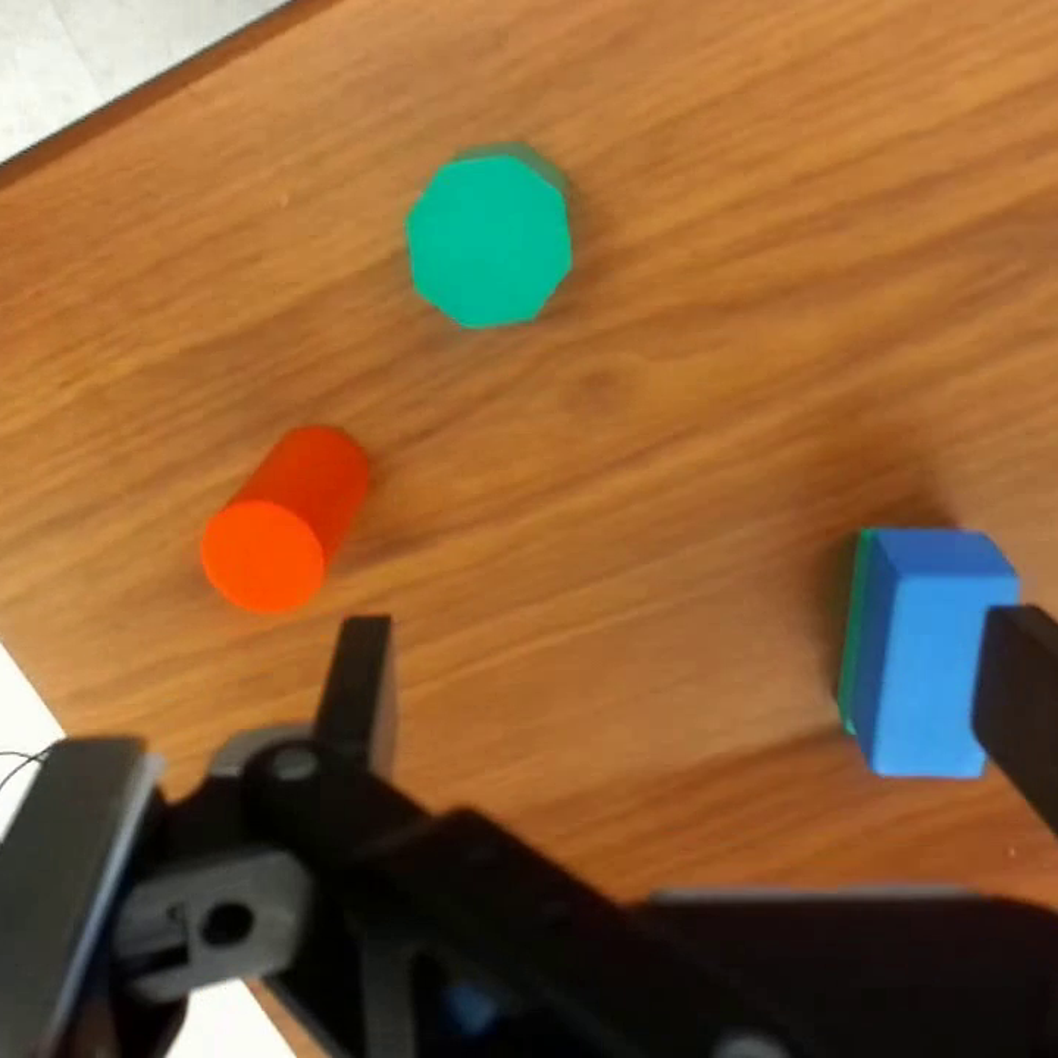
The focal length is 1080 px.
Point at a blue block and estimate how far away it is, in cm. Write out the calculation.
Pixel: (936, 578)
Edges: (912, 776), (943, 530)
Size in the image = √((943 - 912)² + (776 - 530)²) = 248 px
Physical size ≈ 6.5 cm
Depth = focal length · physical size / size in the image = 1080 · 6.5 / 248 = 28.3 cm
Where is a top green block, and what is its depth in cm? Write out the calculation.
Pixel: (485, 225)
Edges: (479, 148), (497, 324)
Size in the image = √((497 - 479)² + (324 - 148)²) = 177 px
Physical size ≈ 4.0 cm
Depth = focal length · physical size / size in the image = 1080 · 4.0 / 177 = 24.4 cm
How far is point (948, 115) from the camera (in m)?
0.263
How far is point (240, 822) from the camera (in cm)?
11.1
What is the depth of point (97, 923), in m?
0.090
